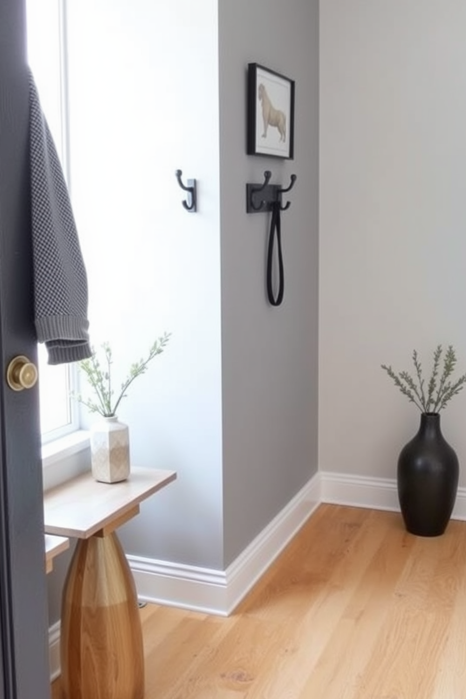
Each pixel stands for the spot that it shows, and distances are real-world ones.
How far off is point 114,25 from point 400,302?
155 centimetres

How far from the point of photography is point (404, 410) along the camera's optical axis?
3414mm

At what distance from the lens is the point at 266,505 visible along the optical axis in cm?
295

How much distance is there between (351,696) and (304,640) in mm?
305

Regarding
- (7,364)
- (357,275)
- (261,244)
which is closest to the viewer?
(7,364)

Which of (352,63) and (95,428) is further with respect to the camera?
(352,63)

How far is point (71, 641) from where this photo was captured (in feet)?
6.88

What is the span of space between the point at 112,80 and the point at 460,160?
1413 mm

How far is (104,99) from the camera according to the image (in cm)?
252

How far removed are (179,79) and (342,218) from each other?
117cm

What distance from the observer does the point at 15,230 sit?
4.65ft

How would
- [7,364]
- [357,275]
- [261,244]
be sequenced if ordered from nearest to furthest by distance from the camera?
[7,364], [261,244], [357,275]

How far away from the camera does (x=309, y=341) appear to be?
3396 millimetres

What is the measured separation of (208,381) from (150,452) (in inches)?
12.5

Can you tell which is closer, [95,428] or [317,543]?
[95,428]

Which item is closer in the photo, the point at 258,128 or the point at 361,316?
the point at 258,128

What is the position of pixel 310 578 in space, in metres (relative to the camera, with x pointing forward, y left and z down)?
(2.86, -0.26, 0.78)

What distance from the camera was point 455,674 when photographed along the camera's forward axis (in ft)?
7.42

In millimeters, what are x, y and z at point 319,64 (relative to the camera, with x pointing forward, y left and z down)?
(3343, -344, -1133)

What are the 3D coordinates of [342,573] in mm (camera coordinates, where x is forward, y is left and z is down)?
(2898, -378, 770)

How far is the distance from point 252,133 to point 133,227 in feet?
1.56

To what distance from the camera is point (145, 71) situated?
2469 millimetres

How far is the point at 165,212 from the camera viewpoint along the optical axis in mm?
2507
